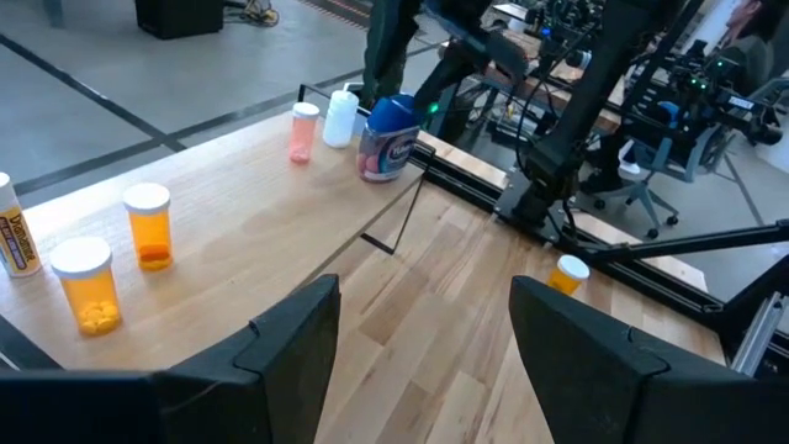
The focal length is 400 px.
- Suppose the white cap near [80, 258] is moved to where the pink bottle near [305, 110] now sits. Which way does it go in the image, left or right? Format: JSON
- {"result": "right"}
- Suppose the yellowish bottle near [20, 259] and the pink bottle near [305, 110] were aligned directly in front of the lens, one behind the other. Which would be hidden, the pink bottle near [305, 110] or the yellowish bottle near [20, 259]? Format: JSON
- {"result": "the pink bottle"}
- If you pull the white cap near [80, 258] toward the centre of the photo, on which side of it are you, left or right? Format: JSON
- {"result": "right"}
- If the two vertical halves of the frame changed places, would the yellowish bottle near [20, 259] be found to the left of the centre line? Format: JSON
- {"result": "no"}
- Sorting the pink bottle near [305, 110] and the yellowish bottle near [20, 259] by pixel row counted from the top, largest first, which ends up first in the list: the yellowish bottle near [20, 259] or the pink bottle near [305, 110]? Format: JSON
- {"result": "the yellowish bottle"}
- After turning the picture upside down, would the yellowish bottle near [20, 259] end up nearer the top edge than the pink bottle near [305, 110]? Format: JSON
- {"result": "yes"}
